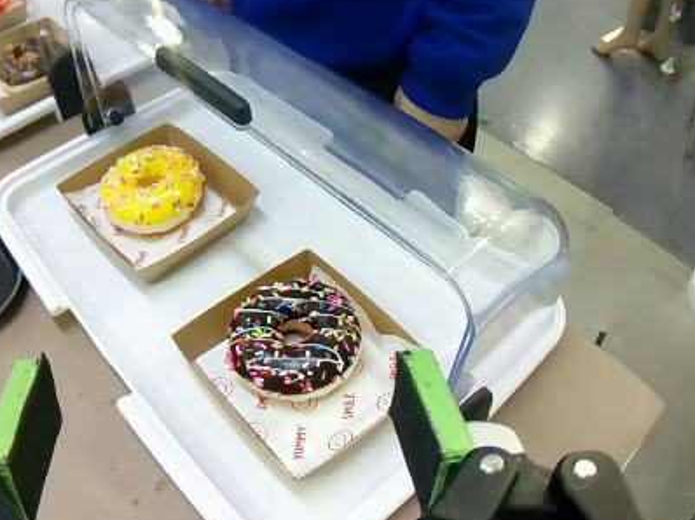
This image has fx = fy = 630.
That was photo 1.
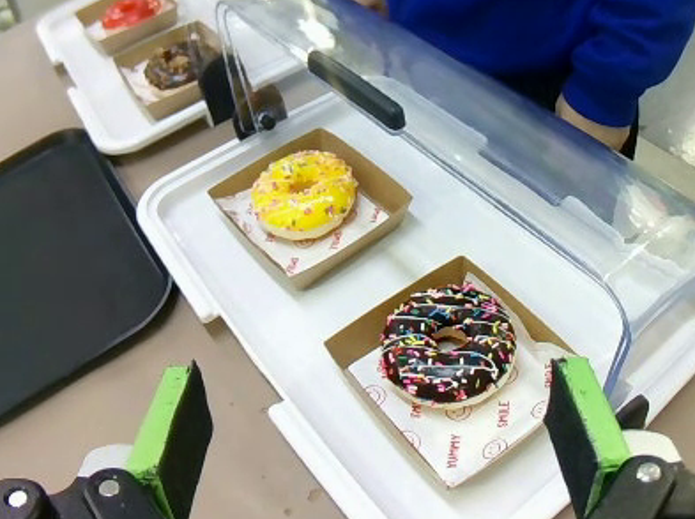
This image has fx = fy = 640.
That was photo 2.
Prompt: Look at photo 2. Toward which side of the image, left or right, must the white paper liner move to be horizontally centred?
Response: Left

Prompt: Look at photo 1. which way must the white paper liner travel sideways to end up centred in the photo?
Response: Right

